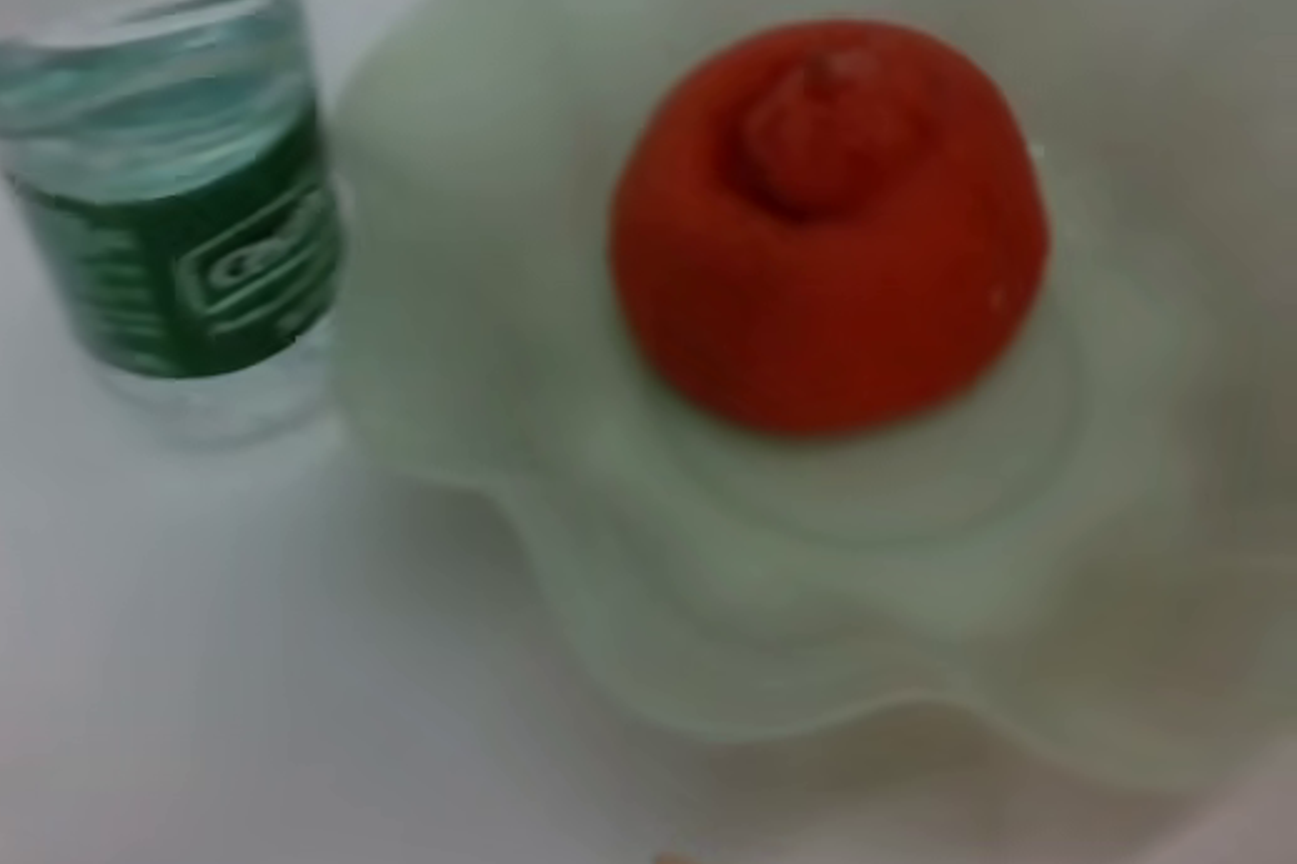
will need to grip the orange at (827,226), how wide is it Somewhere near 8.3 centimeters.
What's the depth to the orange at (827,226)? I'd say 27.8 centimeters.
depth of the bottle at (148,98) Estimated at 24.0 centimeters.
